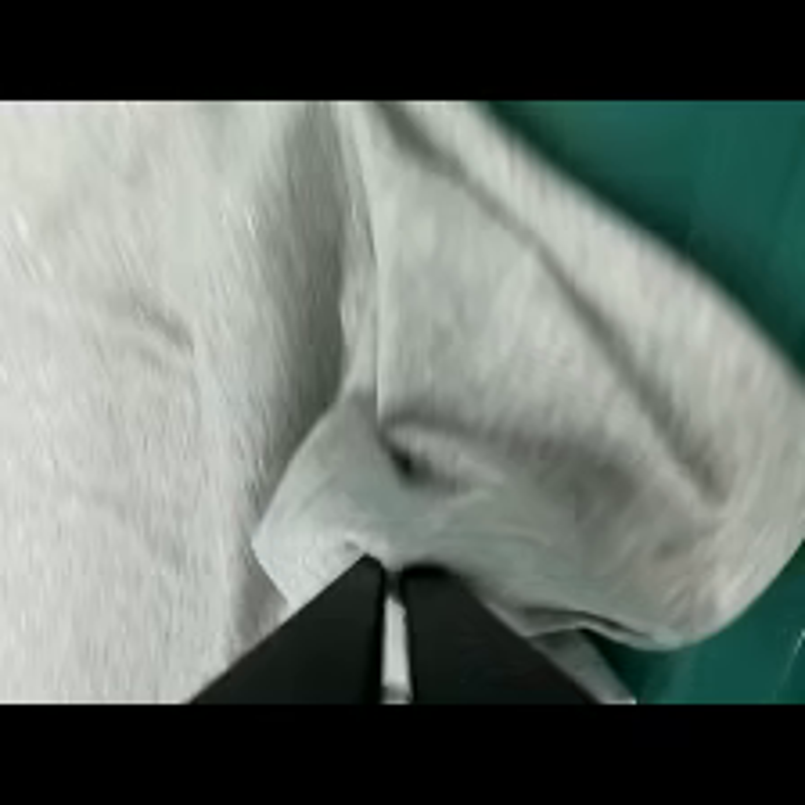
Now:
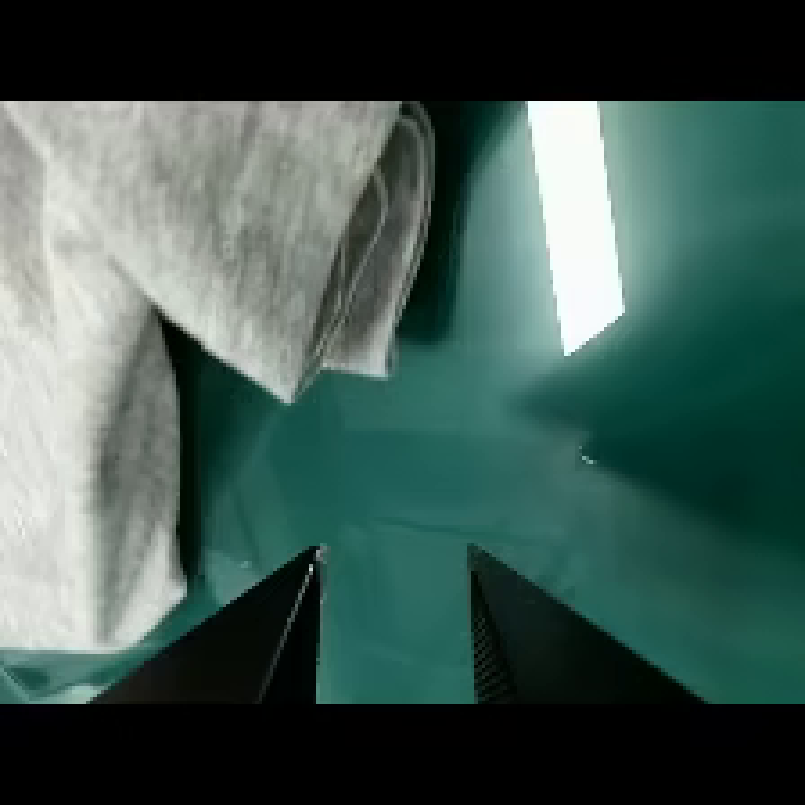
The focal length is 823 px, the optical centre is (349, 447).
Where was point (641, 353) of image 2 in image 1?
out of view
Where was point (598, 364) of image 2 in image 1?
out of view
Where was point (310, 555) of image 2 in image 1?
on the gripper
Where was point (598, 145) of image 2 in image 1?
out of view
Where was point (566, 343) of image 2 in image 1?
out of view
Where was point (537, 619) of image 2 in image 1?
on the gripper
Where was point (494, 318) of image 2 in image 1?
out of view
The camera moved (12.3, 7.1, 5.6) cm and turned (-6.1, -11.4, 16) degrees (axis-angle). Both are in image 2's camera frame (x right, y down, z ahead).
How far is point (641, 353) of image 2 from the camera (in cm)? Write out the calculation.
In image 1: out of view, so can't triangulate
Depth by eye ≈ 13.8 cm
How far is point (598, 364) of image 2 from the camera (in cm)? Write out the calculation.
In image 1: out of view, so can't triangulate
Depth by eye ≈ 14.3 cm
